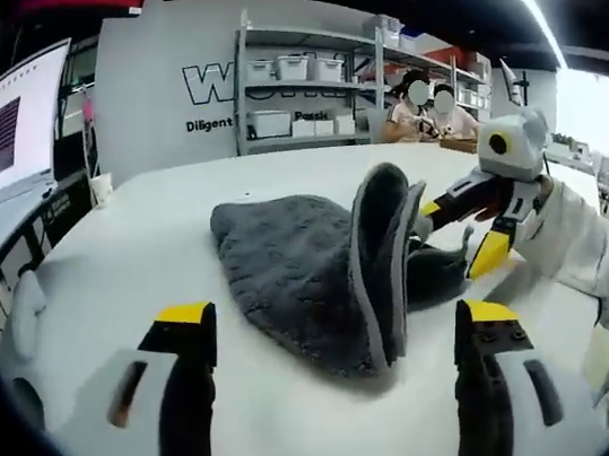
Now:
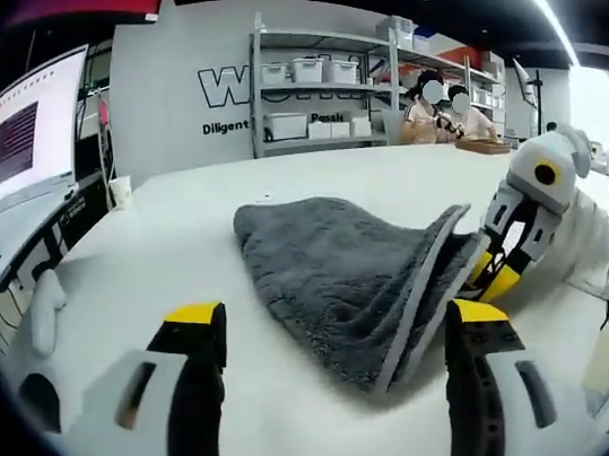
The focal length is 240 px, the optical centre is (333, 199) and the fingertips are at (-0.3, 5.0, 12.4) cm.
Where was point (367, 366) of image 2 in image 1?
[350, 366]
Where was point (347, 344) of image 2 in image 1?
[329, 346]
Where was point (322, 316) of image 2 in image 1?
[303, 318]
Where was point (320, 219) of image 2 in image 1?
[299, 218]
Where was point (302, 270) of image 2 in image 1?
[279, 271]
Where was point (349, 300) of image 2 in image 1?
[327, 302]
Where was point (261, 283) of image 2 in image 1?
[238, 288]
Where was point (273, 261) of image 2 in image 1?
[251, 261]
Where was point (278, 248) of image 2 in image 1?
[255, 248]
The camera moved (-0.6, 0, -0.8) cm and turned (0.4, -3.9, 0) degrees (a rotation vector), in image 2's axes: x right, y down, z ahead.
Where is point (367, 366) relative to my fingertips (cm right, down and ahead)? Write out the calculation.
In image 1: (350, 366)
Lens distortion: too large to triangulate
Depth ≈ 12.3 cm
Right of the camera ≈ 2.1 cm
Down from the camera ≈ 10.5 cm
Offset = (right, down, depth) - fingertips = (2.1, 10.5, 12.3) - (-0.3, 5.0, 12.4) = (2.4, 5.5, -0.1) cm
Would the fingertips close on that exact spot? no
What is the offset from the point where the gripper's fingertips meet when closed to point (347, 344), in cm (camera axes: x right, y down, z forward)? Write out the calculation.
In image 1: (329, 346)
Lens distortion: too large to triangulate
Depth ≈ 14.0 cm
Right of the camera ≈ 1.0 cm
Down from the camera ≈ 9.8 cm
Offset = (right, down, depth) - fingertips = (1.0, 9.8, 14.0) - (-0.3, 5.0, 12.4) = (1.3, 4.8, 1.6) cm
Would the fingertips close on that exact spot? no
